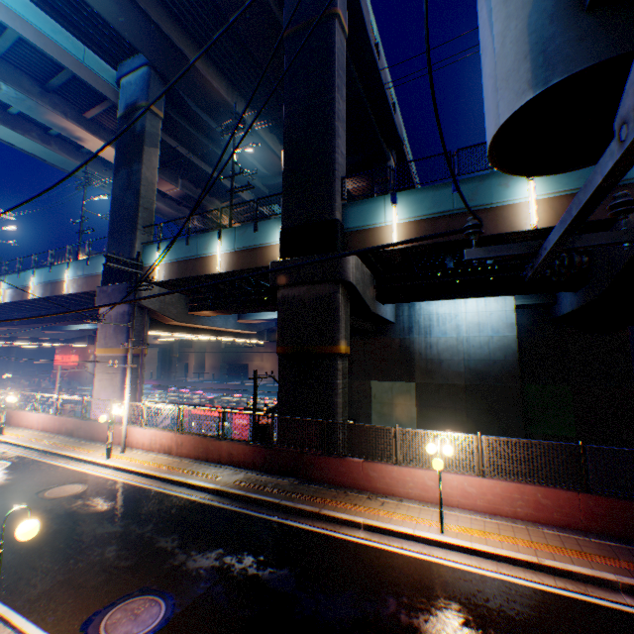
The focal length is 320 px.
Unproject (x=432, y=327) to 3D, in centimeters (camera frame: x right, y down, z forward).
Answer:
(771, 69, 2117)

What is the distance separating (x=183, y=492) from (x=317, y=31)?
21.9 metres

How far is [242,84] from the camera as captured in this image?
24.8 metres

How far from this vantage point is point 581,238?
222 cm

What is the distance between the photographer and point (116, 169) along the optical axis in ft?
73.1

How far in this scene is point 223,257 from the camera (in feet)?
59.1

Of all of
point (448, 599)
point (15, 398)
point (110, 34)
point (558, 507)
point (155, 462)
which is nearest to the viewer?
point (448, 599)

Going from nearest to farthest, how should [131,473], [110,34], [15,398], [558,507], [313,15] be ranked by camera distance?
1. [558,507]
2. [131,473]
3. [313,15]
4. [15,398]
5. [110,34]

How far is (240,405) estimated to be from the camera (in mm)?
41188

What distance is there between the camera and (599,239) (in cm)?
218

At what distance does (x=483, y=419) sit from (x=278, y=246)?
15.9m

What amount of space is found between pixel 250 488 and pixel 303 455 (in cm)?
219

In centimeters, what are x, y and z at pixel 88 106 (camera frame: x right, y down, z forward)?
(-1857, -1712, 2578)

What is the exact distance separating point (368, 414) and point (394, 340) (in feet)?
18.2

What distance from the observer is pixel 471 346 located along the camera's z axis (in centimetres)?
2006

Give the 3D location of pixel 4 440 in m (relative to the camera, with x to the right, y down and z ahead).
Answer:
(-17.22, 6.80, 17.47)

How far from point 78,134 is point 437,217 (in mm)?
30438

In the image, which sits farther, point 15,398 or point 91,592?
point 15,398

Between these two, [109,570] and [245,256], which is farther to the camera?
[245,256]

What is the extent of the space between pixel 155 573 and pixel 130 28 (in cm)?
2723

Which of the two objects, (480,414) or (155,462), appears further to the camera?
(480,414)

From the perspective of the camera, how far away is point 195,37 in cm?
2114

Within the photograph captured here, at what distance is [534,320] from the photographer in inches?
813
